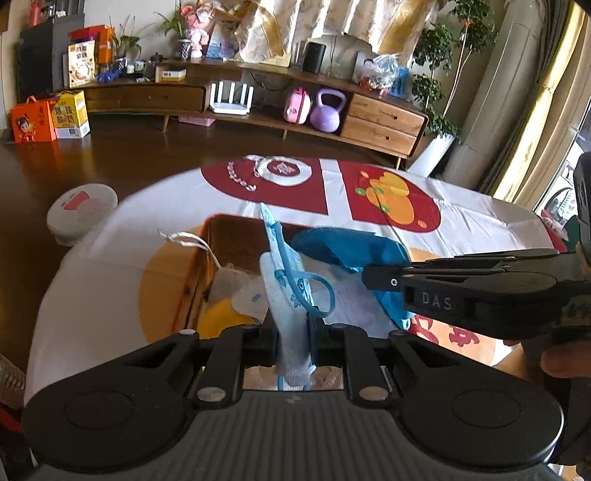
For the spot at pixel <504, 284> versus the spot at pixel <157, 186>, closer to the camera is the spot at pixel <504, 284>.
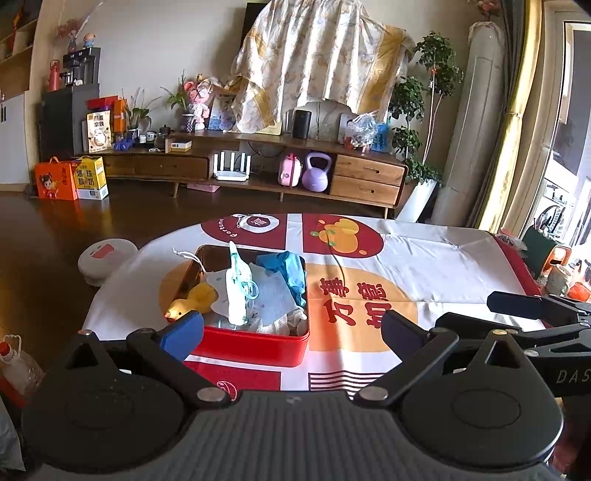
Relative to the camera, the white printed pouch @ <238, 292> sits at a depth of 332 millimetres.
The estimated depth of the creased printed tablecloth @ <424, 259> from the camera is 654 millimetres.
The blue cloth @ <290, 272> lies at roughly 388 millimetres from the camera.
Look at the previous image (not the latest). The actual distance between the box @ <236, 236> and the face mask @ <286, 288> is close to 172 millimetres.
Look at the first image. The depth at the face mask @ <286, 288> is 127 millimetres.
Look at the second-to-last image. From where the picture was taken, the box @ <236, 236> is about 287 millimetres away.
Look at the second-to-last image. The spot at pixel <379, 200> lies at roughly 477 millimetres from the camera.
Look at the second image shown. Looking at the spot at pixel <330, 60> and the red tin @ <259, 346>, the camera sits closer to the red tin @ <259, 346>.
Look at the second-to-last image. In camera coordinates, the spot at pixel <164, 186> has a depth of 381 millimetres.
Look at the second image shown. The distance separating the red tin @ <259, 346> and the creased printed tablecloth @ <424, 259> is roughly 510 millimetres.
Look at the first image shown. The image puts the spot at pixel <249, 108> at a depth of 1633 millimetres.
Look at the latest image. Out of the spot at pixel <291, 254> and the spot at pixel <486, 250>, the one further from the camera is the spot at pixel <486, 250>.
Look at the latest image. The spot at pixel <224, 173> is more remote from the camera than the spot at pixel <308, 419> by 1849 millimetres.
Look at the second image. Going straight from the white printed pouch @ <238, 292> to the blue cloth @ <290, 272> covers 86 millimetres.
